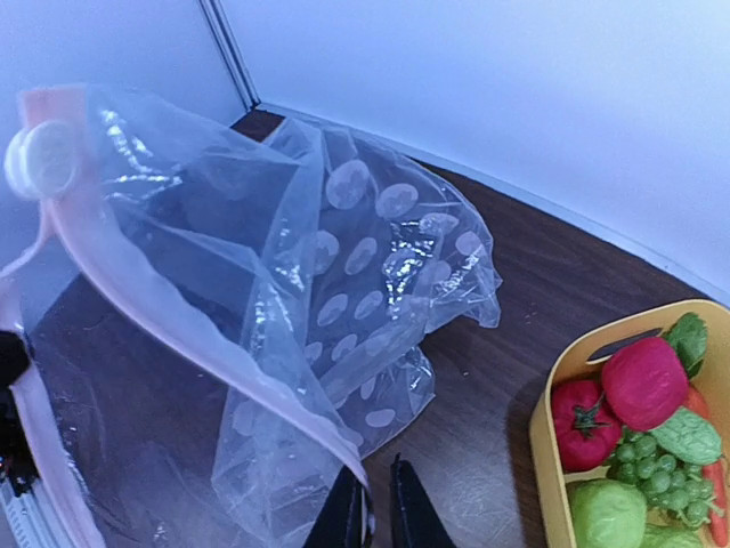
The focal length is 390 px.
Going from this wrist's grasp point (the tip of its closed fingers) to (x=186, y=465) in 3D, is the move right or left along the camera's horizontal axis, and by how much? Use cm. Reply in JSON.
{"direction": "left", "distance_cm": 20.4}

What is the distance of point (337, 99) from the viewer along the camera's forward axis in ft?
1.976

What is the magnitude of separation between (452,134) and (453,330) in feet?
0.906

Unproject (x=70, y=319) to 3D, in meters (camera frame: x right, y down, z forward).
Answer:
(-0.497, 0.078, 0.503)

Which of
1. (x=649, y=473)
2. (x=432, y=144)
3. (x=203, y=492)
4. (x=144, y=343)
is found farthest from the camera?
(x=432, y=144)

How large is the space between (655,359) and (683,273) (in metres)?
0.241

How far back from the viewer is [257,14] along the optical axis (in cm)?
54.4

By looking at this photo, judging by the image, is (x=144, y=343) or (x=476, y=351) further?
(x=144, y=343)

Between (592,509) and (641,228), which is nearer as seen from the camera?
(592,509)

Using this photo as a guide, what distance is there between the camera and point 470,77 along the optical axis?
0.417 meters

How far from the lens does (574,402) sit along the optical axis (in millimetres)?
270

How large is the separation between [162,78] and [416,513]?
0.760 m

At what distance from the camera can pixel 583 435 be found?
0.831 feet

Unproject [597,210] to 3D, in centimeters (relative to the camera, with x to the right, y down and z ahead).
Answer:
(28.8, -7.8, 43.2)

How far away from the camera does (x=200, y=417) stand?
0.385 m

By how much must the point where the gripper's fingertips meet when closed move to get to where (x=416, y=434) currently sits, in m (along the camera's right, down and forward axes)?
(0.042, 0.099, 0.250)

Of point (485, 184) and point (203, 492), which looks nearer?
point (203, 492)

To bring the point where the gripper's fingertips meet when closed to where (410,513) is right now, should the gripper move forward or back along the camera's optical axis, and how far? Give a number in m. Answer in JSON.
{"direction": "back", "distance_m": 0.026}

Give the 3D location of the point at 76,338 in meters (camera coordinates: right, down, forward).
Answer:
(-0.459, 0.104, 0.478)

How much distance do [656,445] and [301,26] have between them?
0.692m

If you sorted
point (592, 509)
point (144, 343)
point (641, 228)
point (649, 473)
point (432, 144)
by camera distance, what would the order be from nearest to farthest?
point (592, 509)
point (649, 473)
point (641, 228)
point (144, 343)
point (432, 144)

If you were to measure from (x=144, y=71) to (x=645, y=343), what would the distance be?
79.8cm

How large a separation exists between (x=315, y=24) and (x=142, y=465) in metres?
0.640

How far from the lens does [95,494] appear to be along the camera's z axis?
0.342m

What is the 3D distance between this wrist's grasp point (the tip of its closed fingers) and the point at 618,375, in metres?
0.245

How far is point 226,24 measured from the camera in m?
0.604

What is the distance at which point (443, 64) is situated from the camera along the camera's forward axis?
16.85 inches
